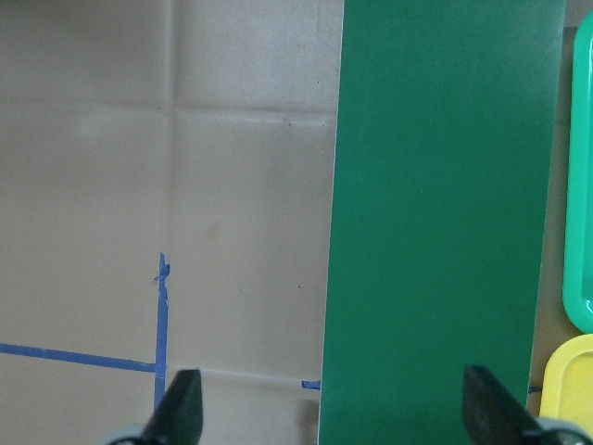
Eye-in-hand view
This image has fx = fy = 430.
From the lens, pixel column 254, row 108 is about 38.4 cm away.
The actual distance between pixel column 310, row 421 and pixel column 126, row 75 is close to 36.4 cm.
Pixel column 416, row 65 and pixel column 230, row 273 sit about 23.6 cm from each other.
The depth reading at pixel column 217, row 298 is 40.1 cm.
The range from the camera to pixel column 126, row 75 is 39.7 cm.
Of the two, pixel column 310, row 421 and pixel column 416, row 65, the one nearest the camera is pixel column 416, row 65.
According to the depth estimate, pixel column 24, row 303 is 42.5 cm from the camera.
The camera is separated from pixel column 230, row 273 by 39.7 cm.
